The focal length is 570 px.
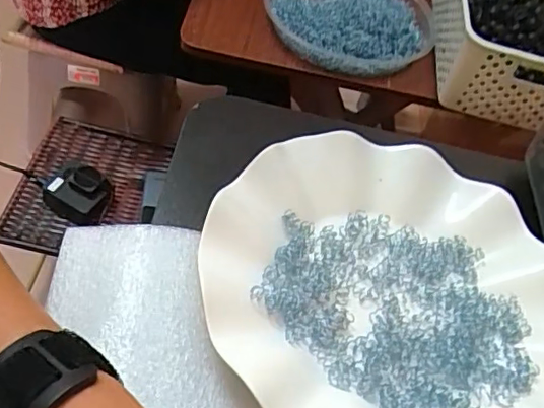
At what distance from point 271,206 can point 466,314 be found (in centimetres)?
11.2

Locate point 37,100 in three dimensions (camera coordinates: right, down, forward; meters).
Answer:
(-0.456, -0.200, 1.079)

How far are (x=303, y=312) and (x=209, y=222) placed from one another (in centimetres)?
6.2

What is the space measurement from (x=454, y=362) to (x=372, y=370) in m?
0.040

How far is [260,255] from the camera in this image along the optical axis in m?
0.283

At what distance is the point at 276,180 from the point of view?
0.316 m

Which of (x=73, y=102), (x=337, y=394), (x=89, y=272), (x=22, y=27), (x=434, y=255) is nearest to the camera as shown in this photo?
(x=337, y=394)

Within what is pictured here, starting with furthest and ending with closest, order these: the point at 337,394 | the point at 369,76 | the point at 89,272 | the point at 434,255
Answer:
the point at 369,76 → the point at 434,255 → the point at 89,272 → the point at 337,394

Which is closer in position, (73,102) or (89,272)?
(89,272)

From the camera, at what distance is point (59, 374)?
18.4 centimetres

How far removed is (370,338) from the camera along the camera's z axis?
273 millimetres

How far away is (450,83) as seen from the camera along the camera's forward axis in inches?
29.44

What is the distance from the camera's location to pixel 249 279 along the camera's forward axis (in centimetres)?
26.9

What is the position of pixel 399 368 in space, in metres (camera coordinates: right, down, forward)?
(0.058, 0.075, 0.265)

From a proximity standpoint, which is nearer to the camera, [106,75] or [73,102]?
[106,75]

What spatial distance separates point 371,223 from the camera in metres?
0.319

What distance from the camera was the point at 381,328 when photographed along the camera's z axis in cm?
27.8

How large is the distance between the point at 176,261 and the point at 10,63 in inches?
35.36

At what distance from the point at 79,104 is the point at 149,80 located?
0.358 m

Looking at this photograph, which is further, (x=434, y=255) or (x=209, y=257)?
(x=434, y=255)

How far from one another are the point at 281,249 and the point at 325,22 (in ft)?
1.809

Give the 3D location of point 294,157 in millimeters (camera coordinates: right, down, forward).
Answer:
(13, -26, 329)

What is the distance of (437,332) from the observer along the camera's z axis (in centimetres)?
28.3
